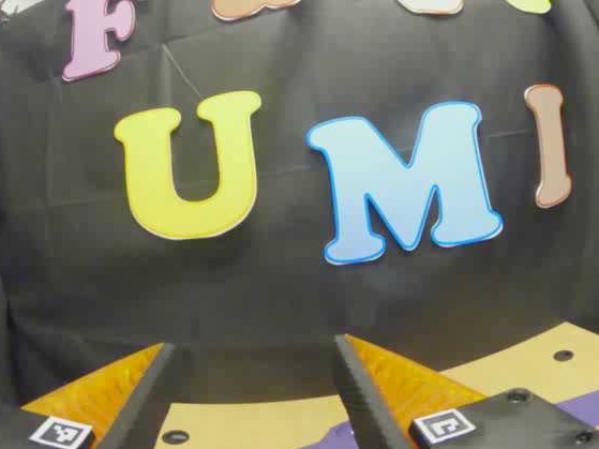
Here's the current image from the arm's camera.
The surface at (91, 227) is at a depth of 0.397 metres.
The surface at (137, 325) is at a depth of 0.406 metres.
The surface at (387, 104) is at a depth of 0.353 metres.
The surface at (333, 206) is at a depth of 0.369 metres.
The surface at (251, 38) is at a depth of 0.355 metres.
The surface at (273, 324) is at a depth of 0.396 metres.
